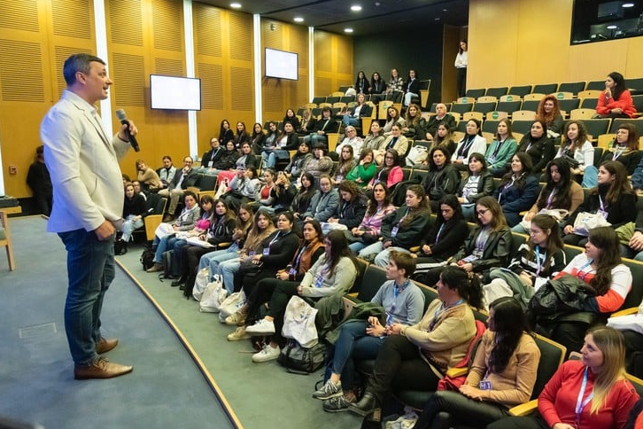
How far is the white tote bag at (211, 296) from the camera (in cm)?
417.4
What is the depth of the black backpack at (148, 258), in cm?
543.8
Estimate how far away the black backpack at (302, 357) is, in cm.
315.0
